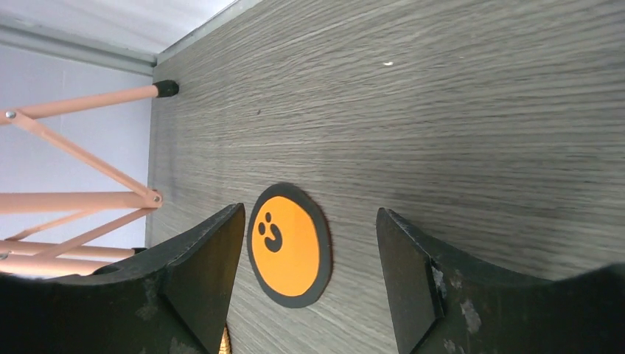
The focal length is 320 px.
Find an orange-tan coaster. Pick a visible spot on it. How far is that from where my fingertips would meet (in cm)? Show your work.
Where the fingertips would meet: at (307, 214), depth ≈ 14.9 cm
Orange-tan coaster: at (290, 247), depth ≈ 20.9 cm
Forward = object depth - fingertip depth = 20.9 - 14.9 = 6.0 cm
Right of the fingertips ≈ -1.3 cm
Down from the fingertips ≈ 2.9 cm
Distance = √(forward² + right² + down²) = √(6.0² + (-1.3)² + 2.9²) = 6.8 cm
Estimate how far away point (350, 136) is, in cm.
17.6
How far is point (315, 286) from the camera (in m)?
0.19
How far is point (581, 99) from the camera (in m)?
0.10
